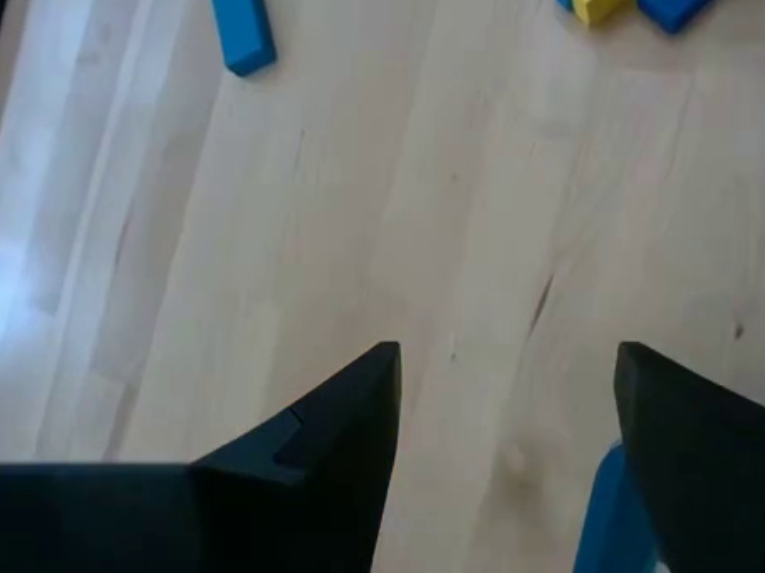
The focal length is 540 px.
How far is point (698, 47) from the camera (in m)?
0.257
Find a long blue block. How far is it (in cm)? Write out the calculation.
Position in the image: (249, 52)
Endpoints: (217, 25), (266, 13)
Apparent size = √((266 − 217)² + (25 − 13)²) = 50 px
Physical size ≈ 3.2 cm
Distance = focal length × physical size ÷ apparent size = 540 × 3.2 ÷ 50 = 34.6 cm
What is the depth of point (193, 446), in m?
0.333
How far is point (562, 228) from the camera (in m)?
0.270
